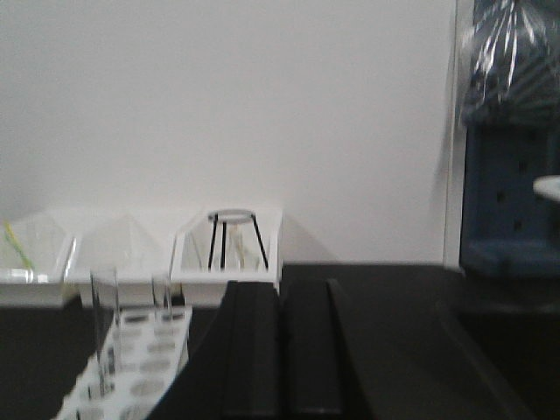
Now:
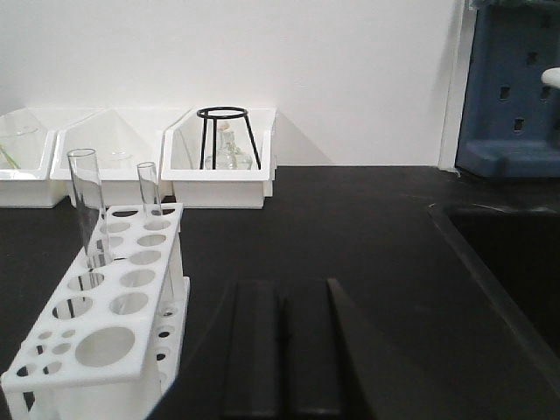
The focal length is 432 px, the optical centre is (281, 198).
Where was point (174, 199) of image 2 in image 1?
[183, 300]
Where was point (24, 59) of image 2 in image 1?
[50, 167]
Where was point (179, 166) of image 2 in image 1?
[189, 267]
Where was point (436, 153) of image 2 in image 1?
[440, 252]
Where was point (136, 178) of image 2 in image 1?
[148, 283]
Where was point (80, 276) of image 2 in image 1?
[89, 384]
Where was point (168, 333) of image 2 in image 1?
out of view
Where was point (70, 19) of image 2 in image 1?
[96, 133]
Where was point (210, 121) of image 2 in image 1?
[220, 224]
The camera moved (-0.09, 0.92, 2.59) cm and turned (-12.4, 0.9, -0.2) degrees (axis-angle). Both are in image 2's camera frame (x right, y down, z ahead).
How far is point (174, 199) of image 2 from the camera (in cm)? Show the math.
Same point in image 1: (183, 300)
Lens distortion: small
Corrected for the turn = (183, 300) rotated by (12.4, -0.9, 0.2) degrees = (178, 205)
Shift in y = 205 − 199 = 6 px, too small to triangulate
Depth ≈ 68.3 cm
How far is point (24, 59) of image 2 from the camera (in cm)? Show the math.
Same point in image 1: (50, 167)
Lens distortion: small
Corrected for the turn = (50, 167) rotated by (12.4, -0.9, 0.2) degrees = (32, 68)
Shift in y = 68 − 59 = 9 px, too small to triangulate
Depth ≈ 78.7 cm
